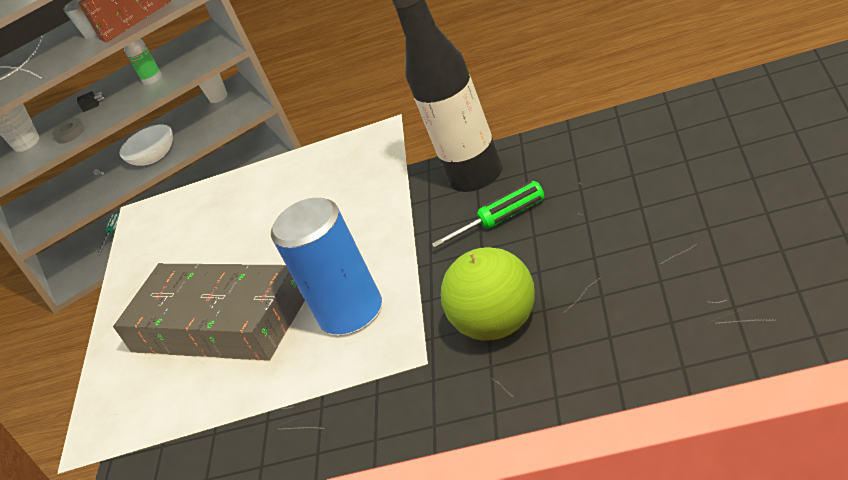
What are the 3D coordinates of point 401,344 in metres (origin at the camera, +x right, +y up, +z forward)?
(-0.021, -0.095, 1.028)

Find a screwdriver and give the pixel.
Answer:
[503, 208]

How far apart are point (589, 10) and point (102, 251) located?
1.367 metres

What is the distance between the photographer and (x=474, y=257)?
968 mm

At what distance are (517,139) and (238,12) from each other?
257.5 centimetres

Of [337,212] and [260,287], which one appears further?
[260,287]

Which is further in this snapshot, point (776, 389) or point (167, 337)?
point (167, 337)

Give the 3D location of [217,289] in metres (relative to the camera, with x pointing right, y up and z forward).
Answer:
(-0.205, -0.049, 1.117)

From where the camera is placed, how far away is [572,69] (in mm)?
2712

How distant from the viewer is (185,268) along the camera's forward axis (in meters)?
1.164

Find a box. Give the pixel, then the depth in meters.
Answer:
[211, 311], 1.093 meters

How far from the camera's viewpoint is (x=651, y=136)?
1.139m

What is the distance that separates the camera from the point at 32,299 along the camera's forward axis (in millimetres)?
2737

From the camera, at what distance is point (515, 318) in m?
0.956

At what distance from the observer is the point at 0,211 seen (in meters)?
2.696

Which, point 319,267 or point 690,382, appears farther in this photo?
point 319,267

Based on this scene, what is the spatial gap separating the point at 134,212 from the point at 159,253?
11.1 centimetres

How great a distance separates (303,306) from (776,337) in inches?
18.03

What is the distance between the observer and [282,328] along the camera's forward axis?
3.572 feet
